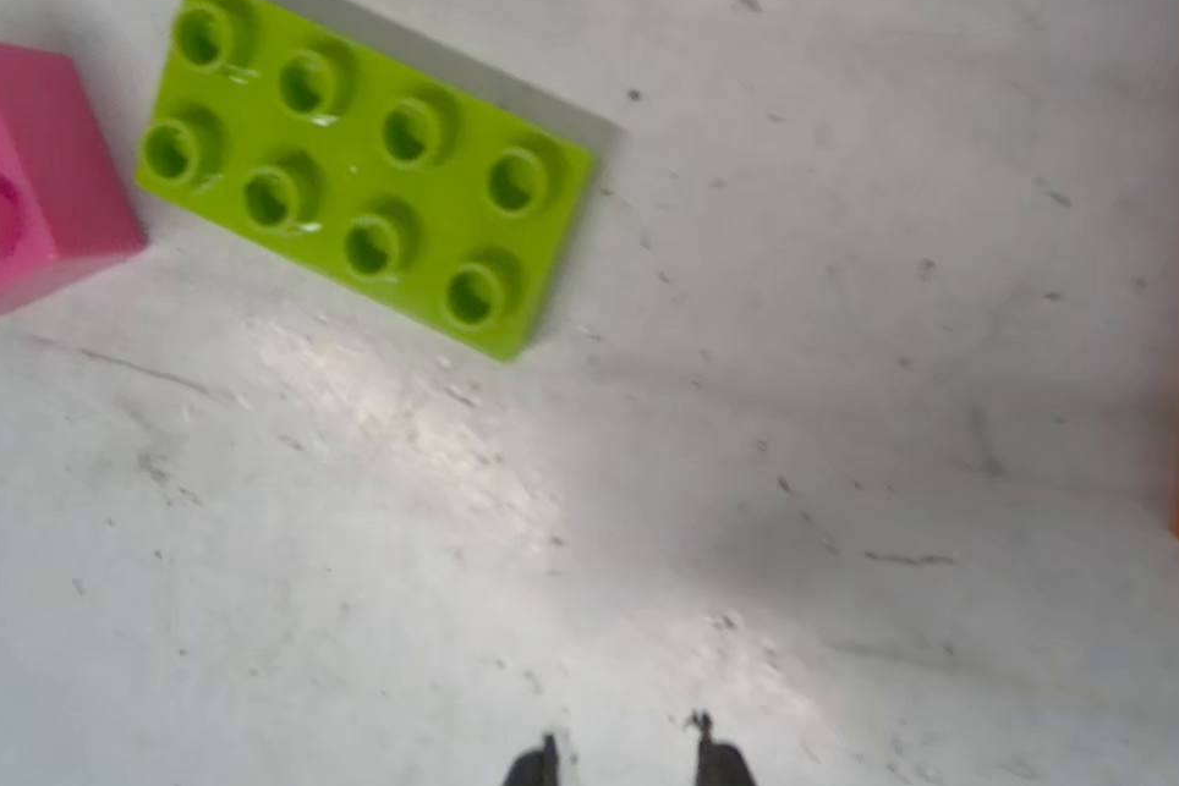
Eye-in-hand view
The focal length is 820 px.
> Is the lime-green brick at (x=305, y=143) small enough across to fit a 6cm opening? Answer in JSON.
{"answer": true}
